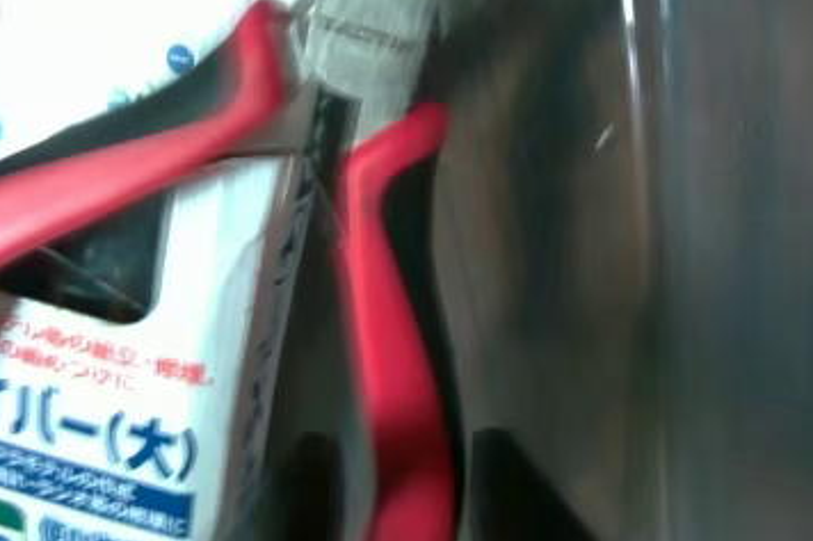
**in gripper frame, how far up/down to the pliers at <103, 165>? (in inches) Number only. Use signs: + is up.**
1.5

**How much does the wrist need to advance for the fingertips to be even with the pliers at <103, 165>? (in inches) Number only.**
0.6

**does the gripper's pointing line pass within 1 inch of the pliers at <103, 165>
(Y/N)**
N

